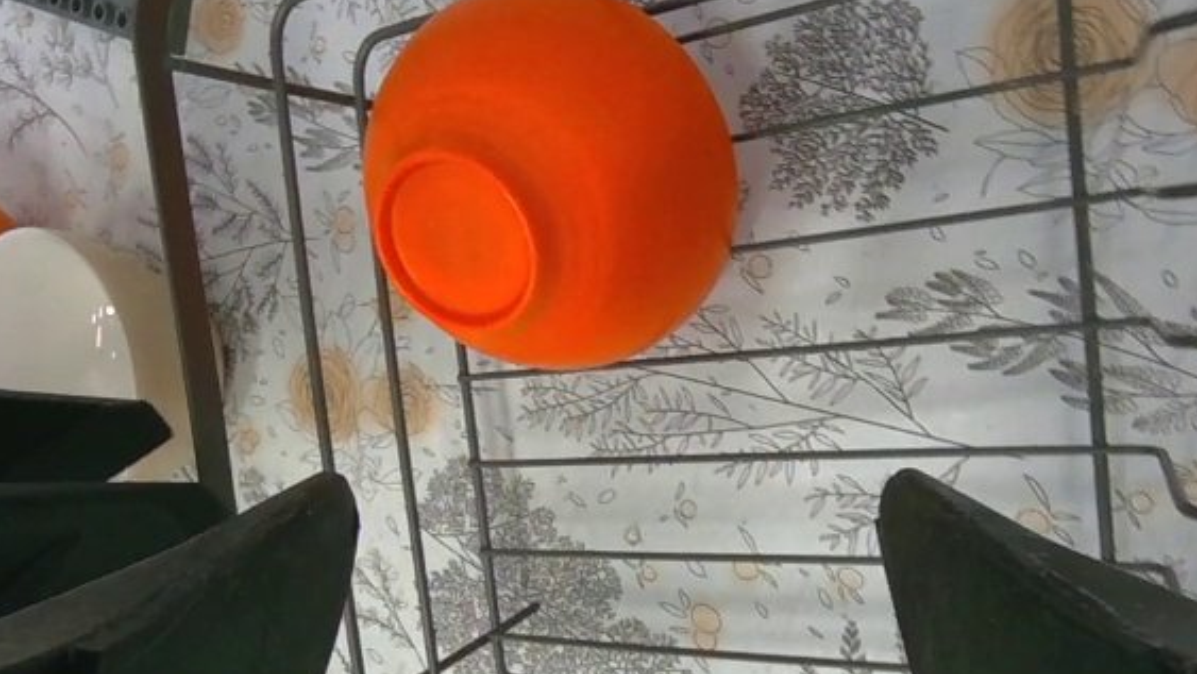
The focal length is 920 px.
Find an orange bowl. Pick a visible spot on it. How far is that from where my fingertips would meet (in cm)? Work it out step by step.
Where the fingertips would meet: at (616, 487), depth ≈ 14.9 cm
Orange bowl: at (547, 156), depth ≈ 21.8 cm
Ahead = object depth - fingertip depth = 21.8 - 14.9 = 6.9 cm
Right of the fingertips ≈ -1.7 cm
Down from the fingertips ≈ -7.0 cm
Straight-line distance = √(ahead² + right² + down²) = √(6.9² + (-1.7)² + (-7.0)²) = 10.0 cm
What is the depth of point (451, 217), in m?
0.227
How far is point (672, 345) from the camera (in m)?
0.301
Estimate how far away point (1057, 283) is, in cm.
24.6
